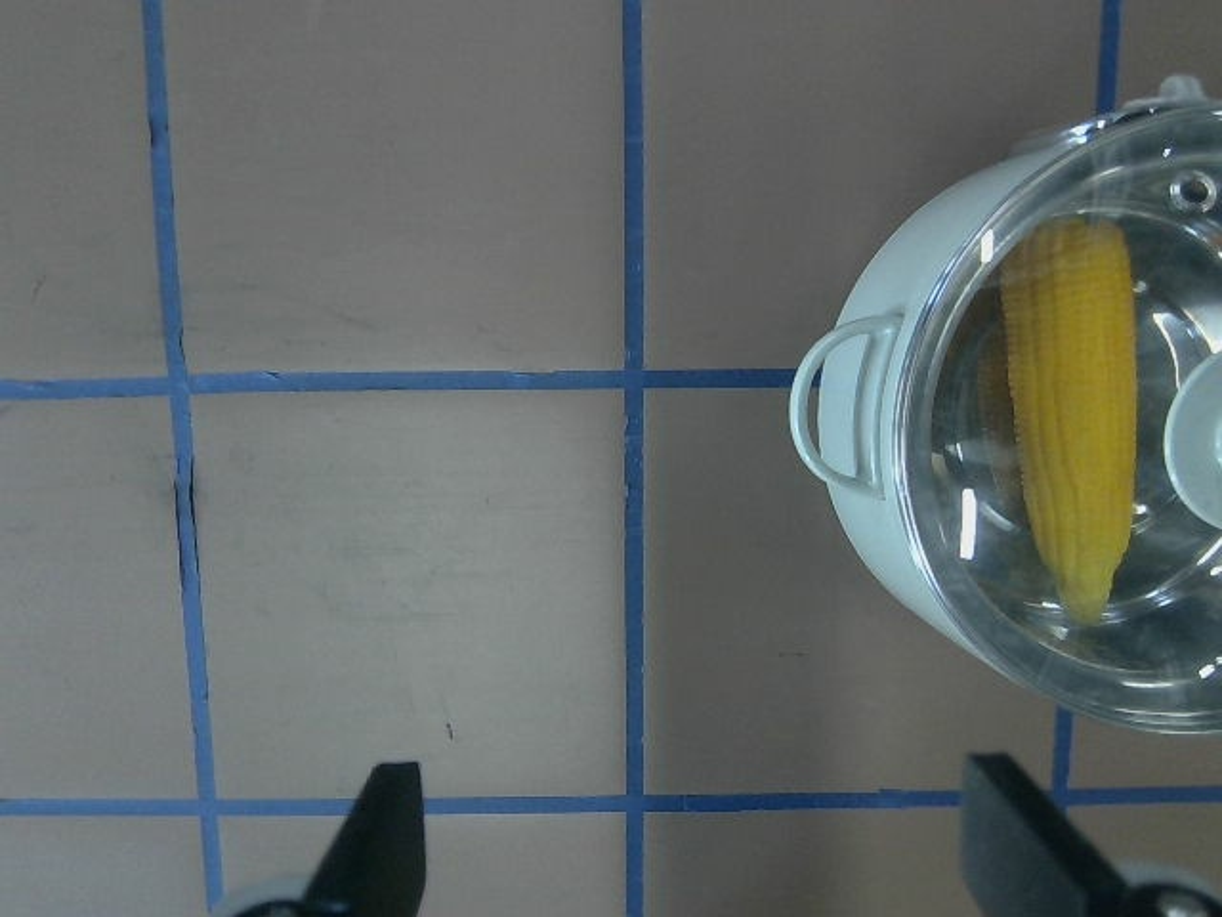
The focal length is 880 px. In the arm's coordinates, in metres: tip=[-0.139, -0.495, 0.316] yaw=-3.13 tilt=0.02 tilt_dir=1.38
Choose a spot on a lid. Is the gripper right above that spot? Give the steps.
Lid: pixel (1058, 438)
Spot straight below the gripper: (641, 497)
Gap right in the picture ≈ 0.179 m
Gap up in the picture ≈ 0.039 m
Picture right, in the arm's axes = (cos(yaw), sin(yaw)) = (cos(-3.13), sin(-3.13)) = (-1.000, -0.012)
Picture up, in the arm's axes = (-sin(yaw), cos(yaw)) = (0.012, -1.000)
Move = gap right × picture right + gap up × picture up = 0.179 × (-1.000, -0.012) + 0.039 × (0.012, -1.000) = (-0.179, -0.041) m
Goal = tip + move = (-0.139, -0.495) + (-0.179, -0.041) = (-0.318, -0.536) m
Length of the move = √((-0.179)² + (-0.041)²) = 0.184 m
Lined up (within 0.02 m)? 0.184 ≥ 0.02, so no
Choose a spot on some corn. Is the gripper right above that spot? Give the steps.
Corn: pixel (1066, 281)
Spot straight below the gripper: (641, 497)
Gap right in the picture ≈ 0.175 m
Gap up in the picture ≈ 0.105 m
Picture right, in the arm's axes = (cos(yaw), sin(yaw)) = (cos(-3.13), sin(-3.13)) = (-1.000, -0.012)
Picture up, in the arm's axes = (-sin(yaw), cos(yaw)) = (0.012, -1.000)
Move = gap right × picture right + gap up × picture up = 0.175 × (-1.000, -0.012) + 0.105 × (0.012, -1.000) = (-0.174, -0.107) m
Goal = tip + move = (-0.139, -0.495) + (-0.174, -0.107) = (-0.313, -0.602) m
Length of the move = √((-0.174)² + (-0.107)²) = 0.204 m
Lined up (within 0.02 m)? 0.204 ≥ 0.02, so no
